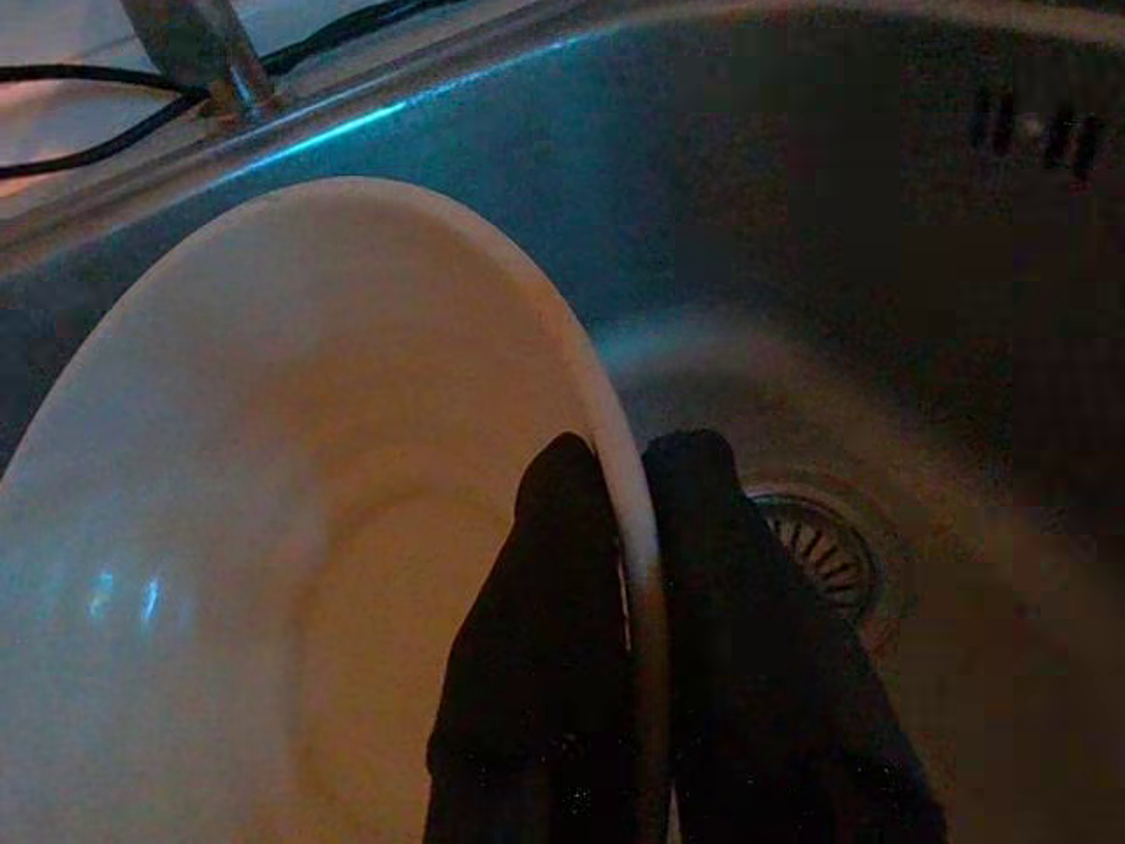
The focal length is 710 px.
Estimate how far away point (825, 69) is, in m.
0.262
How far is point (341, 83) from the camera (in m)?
0.297
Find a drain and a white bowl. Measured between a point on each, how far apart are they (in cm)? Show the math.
Drain: pixel (827, 545), depth ≈ 32.4 cm
White bowl: pixel (259, 487), depth ≈ 15.5 cm
Difference across the image ≈ 19.2 cm
Depth difference = 32.4 - 15.5 = 16.9 cm
Total distance = sqrt(difference across the image^2 + depth difference^2) = sqrt(19.2^2 + 16.9^2) = 25.6 cm
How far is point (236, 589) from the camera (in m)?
0.156
